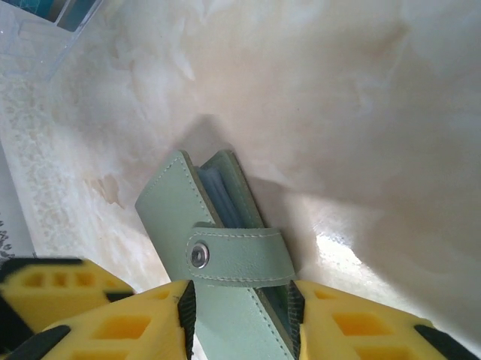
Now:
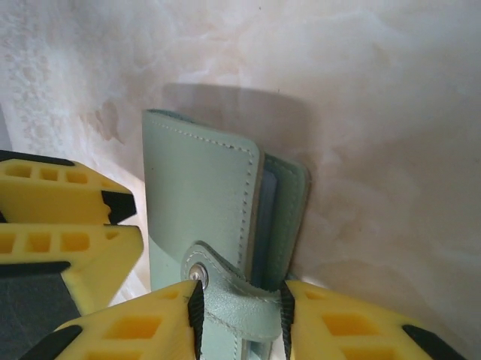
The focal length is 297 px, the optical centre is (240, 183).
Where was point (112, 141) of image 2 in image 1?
[114, 205]
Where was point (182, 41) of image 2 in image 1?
[163, 148]
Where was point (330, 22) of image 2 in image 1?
[252, 162]
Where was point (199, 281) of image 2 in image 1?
on the gripper
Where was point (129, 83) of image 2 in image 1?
[126, 166]
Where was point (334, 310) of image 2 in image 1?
on the gripper
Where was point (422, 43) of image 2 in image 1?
[299, 185]
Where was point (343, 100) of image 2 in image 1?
[266, 207]
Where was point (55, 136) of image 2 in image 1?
[62, 192]
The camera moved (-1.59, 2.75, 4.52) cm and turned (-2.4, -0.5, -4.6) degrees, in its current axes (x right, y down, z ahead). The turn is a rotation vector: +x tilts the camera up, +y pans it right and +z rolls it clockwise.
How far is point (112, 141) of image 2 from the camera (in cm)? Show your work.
Match in image 1: (114, 205)
Lens distortion: small
With the camera's turn undone = (114, 205) rotated by (2.4, 0.5, 4.6) degrees = (116, 182)
Disparity in y = 182 − 141 = 41 px
Pixels from centre = 182 − 183 = -1 px
Depth = (focal length × move down − pixels from centre × move ahead) / disparity = (297 × 2.75 − (-1) × 4.52) / 41 = (816.75 − (-4.52)) / 41 = 821.27 / 41 = 20.0 cm
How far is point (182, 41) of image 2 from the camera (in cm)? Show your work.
Match in image 1: (163, 148)
Lens distortion: small
With the camera's turn undone = (163, 148) rotated by (2.4, 0.5, 4.6) degrees = (169, 129)
Disparity in y = 129 − 41 = 88 px
Pixels from centre = 129 − 183 = -54 px
Depth = (focal length × move down − pixels from centre × move ahead) / disparity = (297 × 2.75 − (-54) × 4.52) / 88 = (816.75 − (-244.08)) / 88 = 1060.83 / 88 = 12.1 cm
